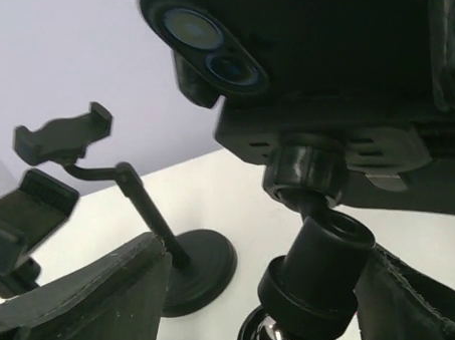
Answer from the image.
### Distance from the jaw tips to the black phone at <290, 23> along the approach axis (inches)?
0.5 in ahead.

### what sideways move puts the gripper in line with the black phone at <290, 23> (inches)?
0.4 in to the right, more or less.

